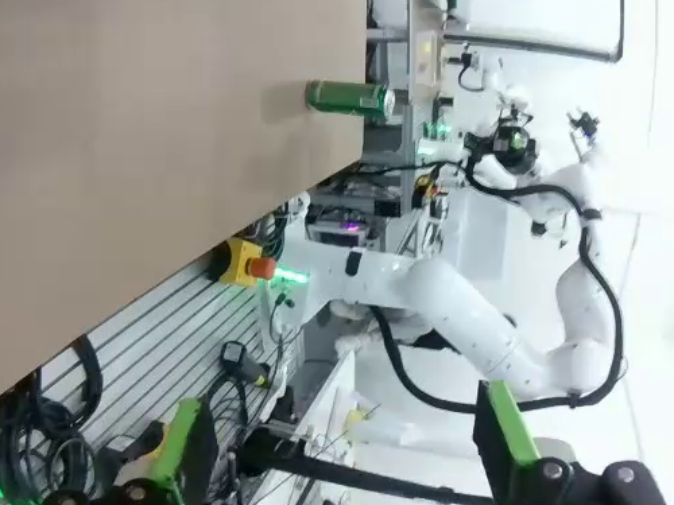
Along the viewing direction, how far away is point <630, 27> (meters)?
3.318 m.
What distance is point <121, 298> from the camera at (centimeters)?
41.9 cm.
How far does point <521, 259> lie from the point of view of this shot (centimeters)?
440.0 cm.
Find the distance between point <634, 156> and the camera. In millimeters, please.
3762 mm.
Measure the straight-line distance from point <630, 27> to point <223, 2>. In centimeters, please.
419.1 cm.
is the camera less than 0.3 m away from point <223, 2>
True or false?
False.
